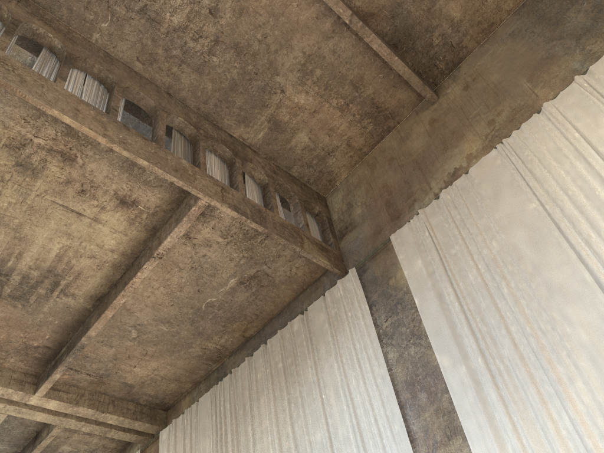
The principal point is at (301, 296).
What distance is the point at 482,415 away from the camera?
7.30m

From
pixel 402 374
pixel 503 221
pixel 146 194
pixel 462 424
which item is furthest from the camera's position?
pixel 146 194

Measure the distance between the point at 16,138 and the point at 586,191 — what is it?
8.79m

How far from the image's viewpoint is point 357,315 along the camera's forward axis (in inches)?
398

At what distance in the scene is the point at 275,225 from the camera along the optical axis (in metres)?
10.1

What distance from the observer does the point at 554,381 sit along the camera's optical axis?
263 inches

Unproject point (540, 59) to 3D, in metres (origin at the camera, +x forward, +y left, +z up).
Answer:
(9.24, -4.24, 4.23)

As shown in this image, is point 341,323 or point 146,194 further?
point 341,323

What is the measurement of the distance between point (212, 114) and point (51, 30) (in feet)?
10.6

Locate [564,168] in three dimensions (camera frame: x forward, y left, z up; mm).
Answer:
(7835, -3963, 1938)

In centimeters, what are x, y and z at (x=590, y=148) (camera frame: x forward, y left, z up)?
(767, -427, 219)

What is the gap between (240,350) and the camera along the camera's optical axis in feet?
43.3

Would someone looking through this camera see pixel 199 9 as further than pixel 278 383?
No

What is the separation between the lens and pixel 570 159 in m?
7.77

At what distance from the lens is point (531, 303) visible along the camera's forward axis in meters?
7.40

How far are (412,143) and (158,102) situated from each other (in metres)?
5.25

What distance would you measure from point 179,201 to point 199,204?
0.74 m

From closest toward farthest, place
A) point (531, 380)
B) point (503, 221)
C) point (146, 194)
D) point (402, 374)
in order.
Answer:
point (531, 380) → point (503, 221) → point (402, 374) → point (146, 194)

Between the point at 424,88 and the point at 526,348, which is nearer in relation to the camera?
the point at 526,348

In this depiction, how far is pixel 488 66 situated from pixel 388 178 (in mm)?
2853

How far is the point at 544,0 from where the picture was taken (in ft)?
31.9

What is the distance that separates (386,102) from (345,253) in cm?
337

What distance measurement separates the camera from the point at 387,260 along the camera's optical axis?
10.3 m
